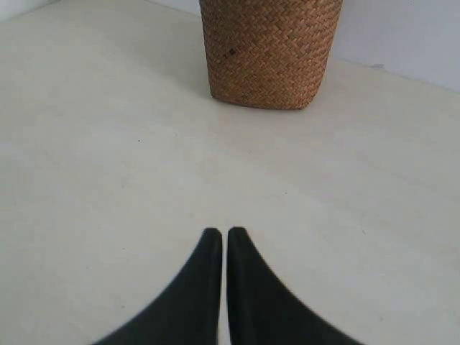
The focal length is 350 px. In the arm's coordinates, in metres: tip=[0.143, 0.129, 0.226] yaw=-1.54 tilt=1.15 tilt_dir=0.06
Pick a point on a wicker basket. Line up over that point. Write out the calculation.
Wicker basket: at (267, 47)
Going straight down, the gripper lands: below the image
Offset right in the image: about 0.050 m
Offset up in the image: about 0.396 m
Image right, in the arm's axes = (cos(yaw), sin(yaw)) = (cos(-1.54), sin(-1.54)) = (0.031, -1.000)
Image up, in the arm's axes = (-sin(yaw), cos(yaw)) = (1.000, 0.031)
Move = offset right * image right + offset up * image up = 0.050 * (0.031, -1.000) + 0.396 * (1.000, 0.031) = (0.398, -0.038) m
Target = tip + move = (0.143, 0.129) + (0.398, -0.038) = (0.541, 0.091) m
Distance to move = sqrt(0.398^2 + (-0.038)^2) = 0.400 m
Lined up already (within 0.02 m)? 0.400 >= 0.02, so no
